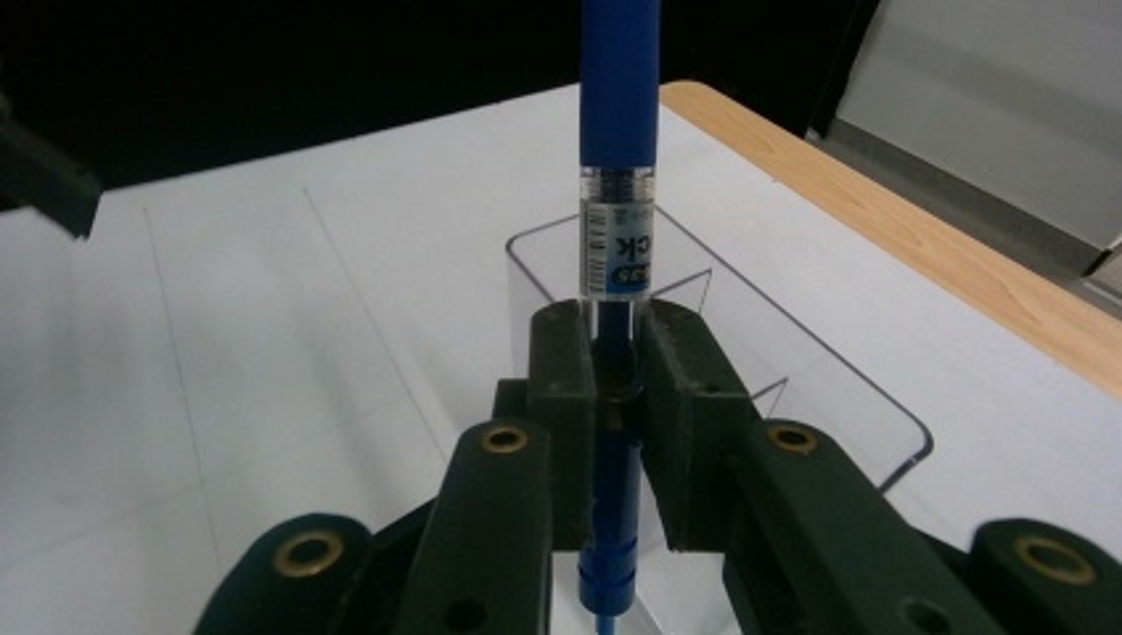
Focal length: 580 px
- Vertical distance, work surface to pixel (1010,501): 0.0 centimeters.
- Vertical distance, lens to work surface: 22.4 centimeters.
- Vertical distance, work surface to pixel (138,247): 0.0 centimeters.
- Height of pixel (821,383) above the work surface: 8.8 centimeters.
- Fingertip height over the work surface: 13.8 centimeters.
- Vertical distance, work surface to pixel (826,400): 8.4 centimeters.
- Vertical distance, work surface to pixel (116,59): 2.7 centimeters.
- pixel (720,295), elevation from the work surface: 8.9 centimeters.
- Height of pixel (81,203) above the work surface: 10.3 centimeters.
